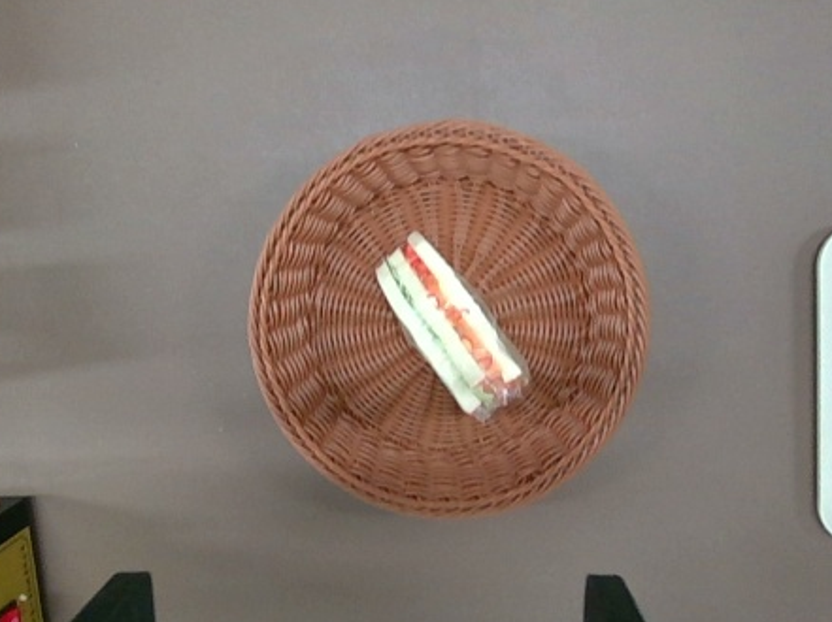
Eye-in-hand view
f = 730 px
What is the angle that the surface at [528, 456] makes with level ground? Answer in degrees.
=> 55°
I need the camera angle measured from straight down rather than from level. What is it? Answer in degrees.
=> 6°
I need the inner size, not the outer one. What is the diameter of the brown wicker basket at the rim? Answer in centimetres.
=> 27.4 centimeters
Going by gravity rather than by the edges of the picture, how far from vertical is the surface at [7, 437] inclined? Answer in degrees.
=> 90°
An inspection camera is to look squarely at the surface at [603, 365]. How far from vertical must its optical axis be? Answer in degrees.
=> 59°
